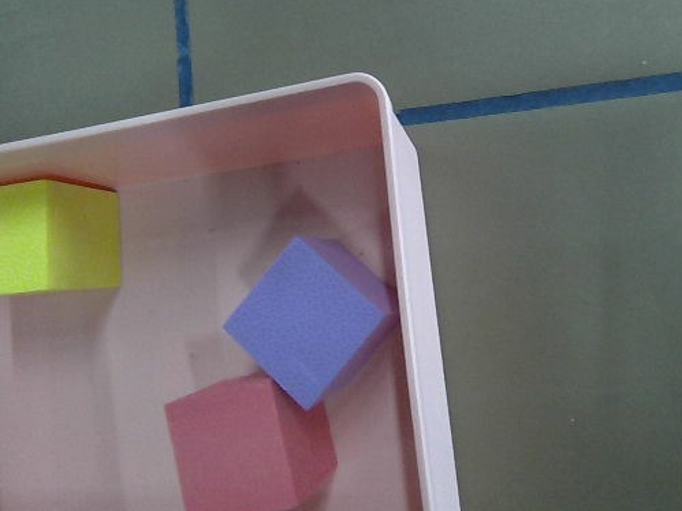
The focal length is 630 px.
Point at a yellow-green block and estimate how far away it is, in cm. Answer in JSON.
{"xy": [33, 237], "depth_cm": 35.0}
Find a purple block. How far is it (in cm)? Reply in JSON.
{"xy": [319, 312], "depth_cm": 30.9}
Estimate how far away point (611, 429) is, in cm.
33.1
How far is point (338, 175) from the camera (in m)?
0.375
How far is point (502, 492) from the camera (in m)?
0.341
